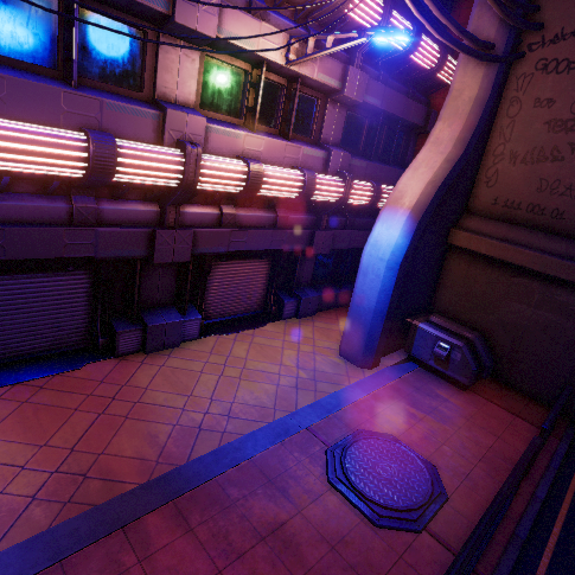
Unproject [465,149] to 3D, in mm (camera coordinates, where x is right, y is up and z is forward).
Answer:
(4675, 3610, 9431)

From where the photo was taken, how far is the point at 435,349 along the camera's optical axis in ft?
33.4

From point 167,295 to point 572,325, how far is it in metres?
10.4

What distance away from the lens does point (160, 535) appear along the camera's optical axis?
17.6 ft

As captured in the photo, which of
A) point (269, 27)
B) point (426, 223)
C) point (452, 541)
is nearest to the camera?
point (452, 541)

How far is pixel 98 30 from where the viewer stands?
6.98 m

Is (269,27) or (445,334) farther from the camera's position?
(445,334)

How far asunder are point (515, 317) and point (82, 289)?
434 inches

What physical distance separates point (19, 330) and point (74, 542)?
454 centimetres

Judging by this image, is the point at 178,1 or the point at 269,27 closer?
the point at 178,1

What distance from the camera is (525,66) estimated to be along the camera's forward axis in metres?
9.78

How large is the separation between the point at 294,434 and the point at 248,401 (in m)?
1.28

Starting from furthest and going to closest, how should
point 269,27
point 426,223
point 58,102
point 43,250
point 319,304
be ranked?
point 319,304 > point 426,223 > point 269,27 > point 43,250 > point 58,102

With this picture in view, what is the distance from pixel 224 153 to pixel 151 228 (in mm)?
2367

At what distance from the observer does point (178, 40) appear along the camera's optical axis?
24.9 feet

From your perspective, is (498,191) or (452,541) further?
(498,191)

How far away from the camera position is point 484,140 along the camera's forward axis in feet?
34.6

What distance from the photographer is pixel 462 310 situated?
11449 mm

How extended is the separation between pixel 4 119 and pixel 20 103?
0.34m

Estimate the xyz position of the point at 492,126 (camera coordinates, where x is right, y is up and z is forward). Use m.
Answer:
(6.09, 4.78, 10.57)

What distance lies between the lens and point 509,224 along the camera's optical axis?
1052cm

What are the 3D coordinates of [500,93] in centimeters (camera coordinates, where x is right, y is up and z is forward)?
(614, 559, 1017)

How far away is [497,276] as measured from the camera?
10.6 m
